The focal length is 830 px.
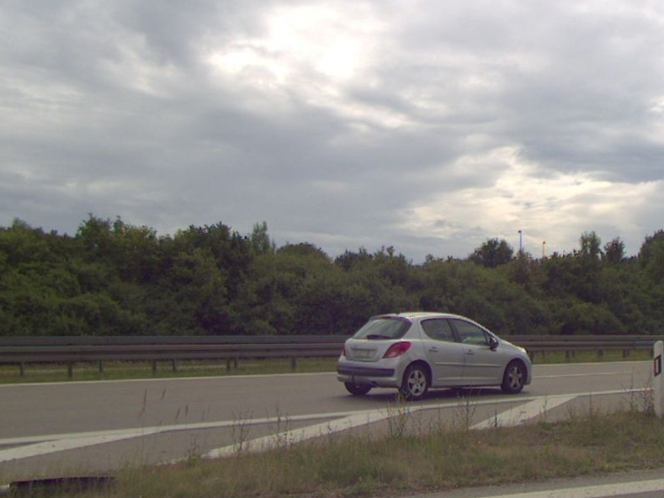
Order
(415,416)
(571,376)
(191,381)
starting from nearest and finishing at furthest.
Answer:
(415,416) → (191,381) → (571,376)

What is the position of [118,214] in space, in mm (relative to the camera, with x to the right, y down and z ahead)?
(-11430, -1694, 45529)

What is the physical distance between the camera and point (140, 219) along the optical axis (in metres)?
45.8

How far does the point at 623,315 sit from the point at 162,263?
125 ft

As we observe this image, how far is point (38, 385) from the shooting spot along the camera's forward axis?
49.2 ft

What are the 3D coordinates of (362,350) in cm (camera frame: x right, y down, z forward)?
(50, 156, 1320)

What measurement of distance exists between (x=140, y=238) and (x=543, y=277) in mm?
35059

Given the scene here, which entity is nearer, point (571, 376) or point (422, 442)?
point (422, 442)

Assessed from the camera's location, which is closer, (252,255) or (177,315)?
(177,315)

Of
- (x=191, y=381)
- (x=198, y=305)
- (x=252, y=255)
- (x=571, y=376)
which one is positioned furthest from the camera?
(x=252, y=255)

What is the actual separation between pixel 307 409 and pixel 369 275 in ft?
127

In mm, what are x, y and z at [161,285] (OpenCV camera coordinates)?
(-8639, 1828, 42746)

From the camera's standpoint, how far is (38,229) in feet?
136

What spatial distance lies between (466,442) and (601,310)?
2208 inches

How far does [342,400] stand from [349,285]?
3519 centimetres

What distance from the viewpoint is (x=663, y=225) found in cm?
7658

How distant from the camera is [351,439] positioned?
27.0 feet

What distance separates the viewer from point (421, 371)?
14.0 metres

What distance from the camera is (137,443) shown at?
8.58 metres

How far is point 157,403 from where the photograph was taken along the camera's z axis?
39.3ft

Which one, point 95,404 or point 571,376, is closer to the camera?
point 95,404

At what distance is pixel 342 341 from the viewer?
13.0 m

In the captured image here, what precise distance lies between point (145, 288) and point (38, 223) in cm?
595
